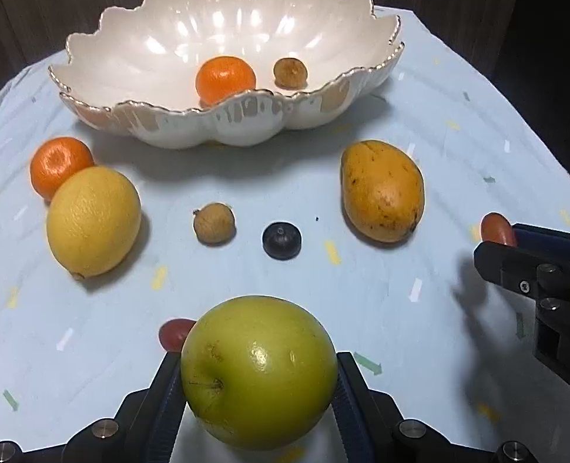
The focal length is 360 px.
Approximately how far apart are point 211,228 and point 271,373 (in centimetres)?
11.9

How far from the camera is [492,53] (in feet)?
2.23

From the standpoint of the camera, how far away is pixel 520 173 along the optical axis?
0.24 meters

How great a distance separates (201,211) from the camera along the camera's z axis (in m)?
0.20

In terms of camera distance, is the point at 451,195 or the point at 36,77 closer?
the point at 451,195

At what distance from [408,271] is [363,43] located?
214 millimetres

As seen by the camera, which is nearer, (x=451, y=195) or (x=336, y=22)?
(x=451, y=195)

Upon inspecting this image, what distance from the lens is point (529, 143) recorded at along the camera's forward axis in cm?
25.9

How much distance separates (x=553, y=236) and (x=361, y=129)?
16.5 centimetres

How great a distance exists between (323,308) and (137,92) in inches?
9.89

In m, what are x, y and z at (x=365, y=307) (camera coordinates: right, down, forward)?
(0.041, 0.038, 0.179)

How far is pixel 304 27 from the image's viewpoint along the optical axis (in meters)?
0.34

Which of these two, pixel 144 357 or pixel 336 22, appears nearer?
pixel 144 357

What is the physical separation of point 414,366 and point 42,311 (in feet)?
0.68

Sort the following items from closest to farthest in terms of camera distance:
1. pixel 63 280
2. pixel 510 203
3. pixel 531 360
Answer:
pixel 531 360
pixel 63 280
pixel 510 203

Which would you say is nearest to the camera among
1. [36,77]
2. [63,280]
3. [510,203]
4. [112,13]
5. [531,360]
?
[531,360]

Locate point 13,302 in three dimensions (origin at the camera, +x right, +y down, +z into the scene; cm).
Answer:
(-16.6, 4.0, 17.3)

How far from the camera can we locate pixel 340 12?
0.31 meters

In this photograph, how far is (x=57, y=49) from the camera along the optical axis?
0.51 m

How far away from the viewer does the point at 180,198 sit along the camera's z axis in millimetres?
225

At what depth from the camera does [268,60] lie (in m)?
0.32

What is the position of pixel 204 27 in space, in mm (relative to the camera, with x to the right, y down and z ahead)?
(-83, -226, 343)

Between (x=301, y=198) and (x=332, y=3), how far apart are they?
0.769 feet
